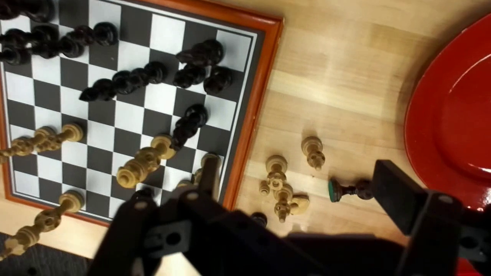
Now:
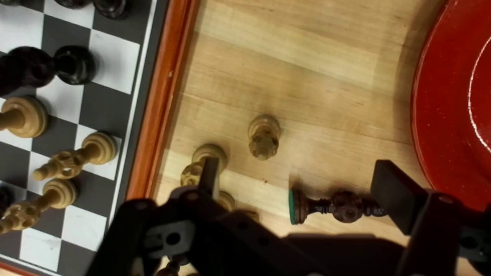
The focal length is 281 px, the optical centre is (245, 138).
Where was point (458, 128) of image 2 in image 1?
[434, 141]
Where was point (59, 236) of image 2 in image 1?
hidden
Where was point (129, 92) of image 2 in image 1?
[229, 129]
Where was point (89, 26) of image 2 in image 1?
[205, 93]
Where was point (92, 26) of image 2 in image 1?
[206, 93]
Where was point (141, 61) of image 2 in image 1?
[237, 111]
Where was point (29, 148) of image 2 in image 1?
[164, 165]
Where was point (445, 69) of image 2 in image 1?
[425, 108]
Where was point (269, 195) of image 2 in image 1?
[315, 184]
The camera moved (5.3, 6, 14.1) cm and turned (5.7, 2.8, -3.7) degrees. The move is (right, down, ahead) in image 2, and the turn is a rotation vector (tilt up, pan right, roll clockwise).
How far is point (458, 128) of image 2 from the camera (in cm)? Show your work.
Match in image 1: (434, 141)
Lens distortion: small
With the camera's turn undone = (434, 141) rotated by (-5.7, -2.8, 3.7) degrees = (415, 180)
Parallax in y = 180 - 128 = 52 px
Pixels from centre = 180 - 138 = 42 px
Depth = (focal length * move down - pixels from centre * move ahead) / parallax = (281 * 6 - 42 * 14.1) / 52 = (1686 - 592.2) / 52 = 1093.8 / 52 = 21.0 cm
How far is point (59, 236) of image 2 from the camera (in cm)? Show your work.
Match in image 1: hidden, so can't triangulate
Depth by eye ~ 26.8 cm
